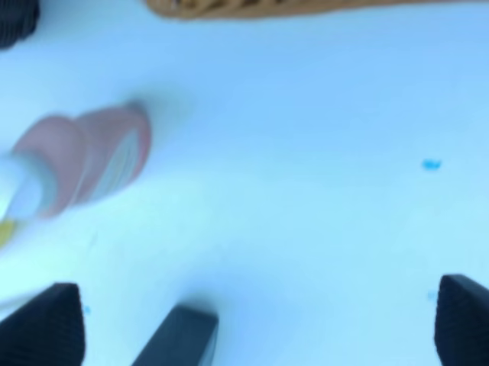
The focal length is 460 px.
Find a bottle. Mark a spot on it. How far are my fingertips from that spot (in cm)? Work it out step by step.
Where the fingertips would meet: at (261, 304), depth ≈ 12.0 cm
Bottle: at (69, 162), depth ≈ 20.3 cm
Ahead = object depth - fingertip depth = 20.3 - 12.0 = 8.3 cm
Right of the fingertips ≈ -8.1 cm
Down from the fingertips ≈ -4.2 cm
Straight-line distance = √(ahead² + right² + down²) = √(8.3² + (-8.1)² + (-4.2)²) = 12.3 cm
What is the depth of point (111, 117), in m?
0.252
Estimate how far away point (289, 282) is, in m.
0.290
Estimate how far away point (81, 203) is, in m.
0.230
